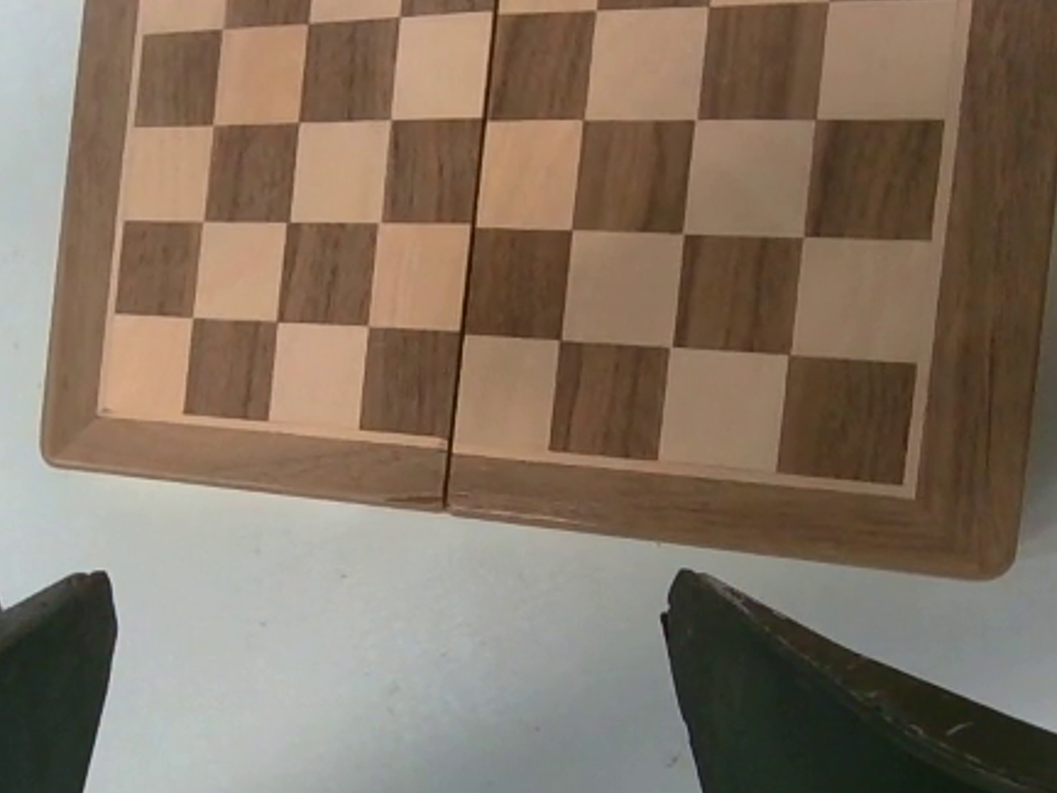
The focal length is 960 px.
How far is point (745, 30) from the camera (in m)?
0.248
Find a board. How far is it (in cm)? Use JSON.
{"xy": [625, 211], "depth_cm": 25.7}
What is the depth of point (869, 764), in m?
0.086
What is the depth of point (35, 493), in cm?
34.8
